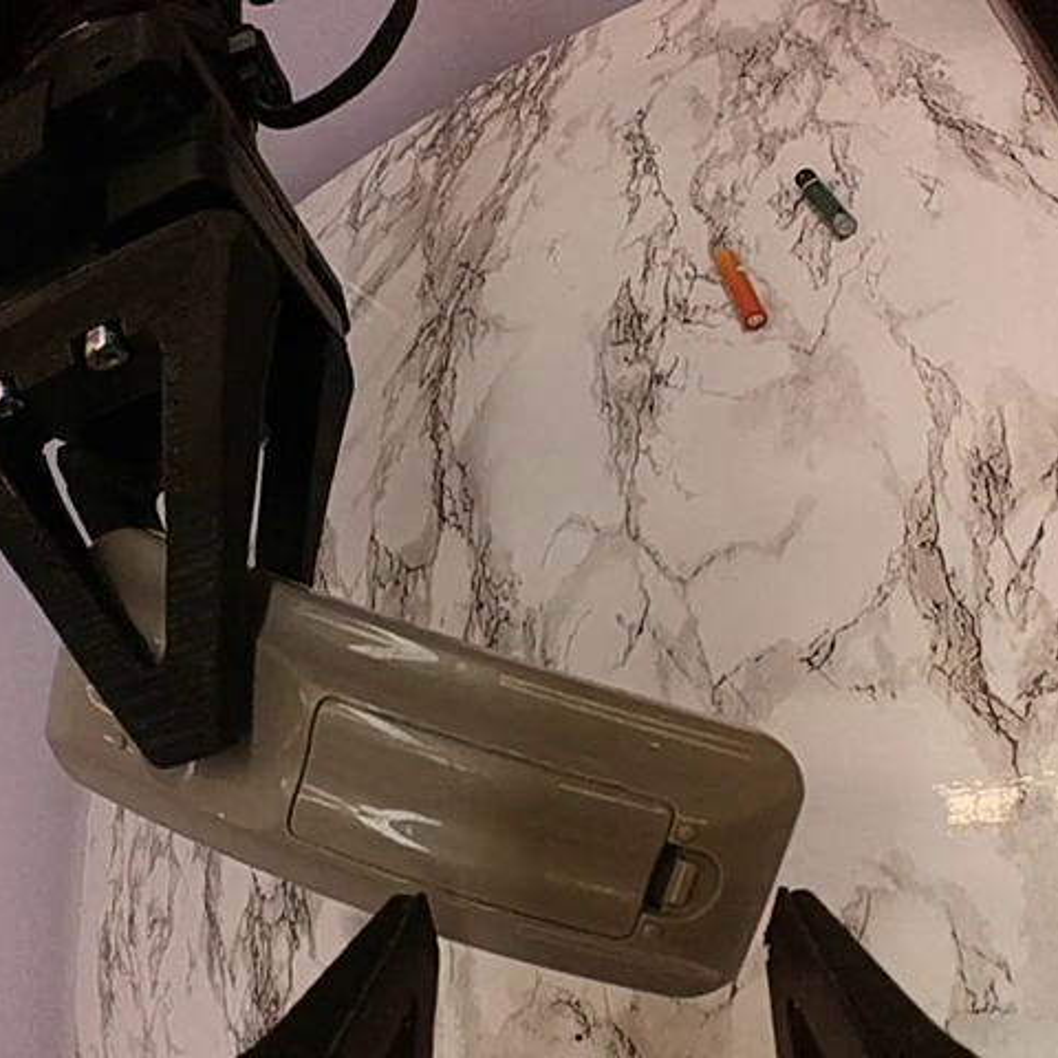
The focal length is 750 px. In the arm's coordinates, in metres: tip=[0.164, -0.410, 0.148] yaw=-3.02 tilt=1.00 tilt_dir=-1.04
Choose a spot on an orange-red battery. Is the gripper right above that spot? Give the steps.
Orange-red battery: pixel (743, 296)
Spot straight below the gripper: (640, 927)
Offset right in the picture ≈ -0.004 m
Offset up in the picture ≈ 0.224 m
Picture right, in the arm's axes = (cos(yaw), sin(yaw)) = (cos(-3.02), sin(-3.02)) = (-0.993, -0.121)
Picture up, in the arm's axes = (-sin(yaw), cos(yaw)) = (0.121, -0.993)
Move = offset right × picture right + offset up × picture up = -0.004 × (-0.993, -0.121) + 0.224 × (0.121, -0.993) = (0.031, -0.222) m
Target = tip + move = (0.164, -0.410) + (0.031, -0.222) = (0.195, -0.632) m
Length of the move = √(0.031² + (-0.222)²) = 0.224 m
Lined up (within 0.02 m)? 0.224 ≥ 0.02, so no
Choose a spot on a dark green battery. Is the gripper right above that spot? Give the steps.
Dark green battery: pixel (823, 199)
Spot straight below the gripper: (640, 927)
Offset right in the picture ≈ 0.041 m
Offset up in the picture ≈ 0.261 m
Picture right, in the arm's axes = (cos(yaw), sin(yaw)) = (cos(-3.02), sin(-3.02)) = (-0.993, -0.121)
Picture up, in the arm's axes = (-sin(yaw), cos(yaw)) = (0.121, -0.993)
Move = offset right × picture right + offset up × picture up = 0.041 × (-0.993, -0.121) + 0.261 × (0.121, -0.993) = (-0.009, -0.264) m
Target = tip + move = (0.164, -0.410) + (-0.009, -0.264) = (0.155, -0.674) m
Length of the move = √((-0.009)² + (-0.264)²) = 0.264 m
Lined up (within 0.02 m)? 0.264 ≥ 0.02, so no
